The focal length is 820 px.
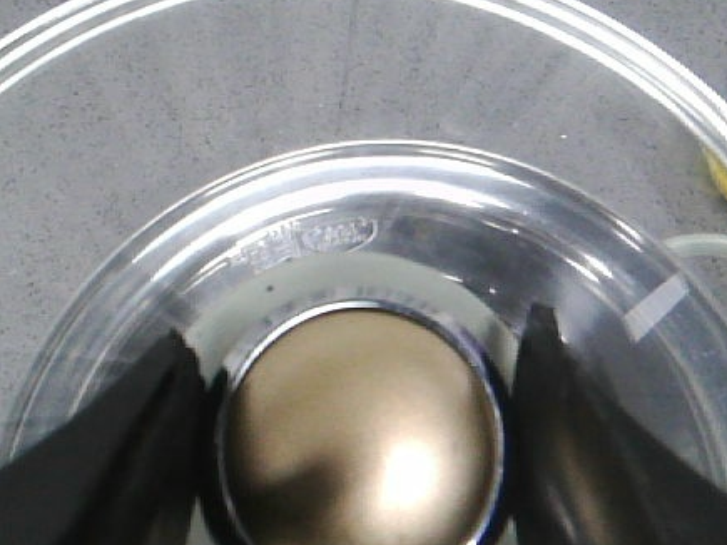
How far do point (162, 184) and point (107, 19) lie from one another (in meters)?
0.285

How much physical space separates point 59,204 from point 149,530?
1.208 feet

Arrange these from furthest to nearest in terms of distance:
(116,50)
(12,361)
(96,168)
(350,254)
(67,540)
(116,50)
(96,168)
(12,361)
(350,254)
(67,540)

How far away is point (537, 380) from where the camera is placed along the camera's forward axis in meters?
0.109

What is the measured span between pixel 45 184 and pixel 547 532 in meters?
0.393

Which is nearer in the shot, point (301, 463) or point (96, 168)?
point (301, 463)

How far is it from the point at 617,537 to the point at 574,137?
1.256ft

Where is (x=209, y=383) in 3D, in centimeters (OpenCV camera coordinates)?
(-2.1, 1.5, 11.5)

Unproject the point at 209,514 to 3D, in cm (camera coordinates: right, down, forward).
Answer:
(-2.0, 3.1, 10.7)

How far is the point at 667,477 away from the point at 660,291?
0.248 feet

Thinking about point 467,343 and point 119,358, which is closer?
point 467,343

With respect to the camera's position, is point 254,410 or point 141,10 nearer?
point 254,410

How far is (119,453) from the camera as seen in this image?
85 millimetres

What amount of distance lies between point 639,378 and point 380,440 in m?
0.070

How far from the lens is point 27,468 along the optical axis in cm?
8.1

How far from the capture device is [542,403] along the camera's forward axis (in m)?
0.106

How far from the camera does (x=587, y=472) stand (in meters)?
0.093

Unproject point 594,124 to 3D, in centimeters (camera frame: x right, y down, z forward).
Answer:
(12.7, -8.1, 44.6)

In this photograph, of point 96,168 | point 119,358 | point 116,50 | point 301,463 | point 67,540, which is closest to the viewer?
point 67,540

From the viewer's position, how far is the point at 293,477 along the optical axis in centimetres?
10.5

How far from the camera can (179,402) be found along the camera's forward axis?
0.103m

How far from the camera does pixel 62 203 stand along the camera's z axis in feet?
1.417

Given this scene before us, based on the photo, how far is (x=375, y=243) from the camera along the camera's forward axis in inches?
6.22
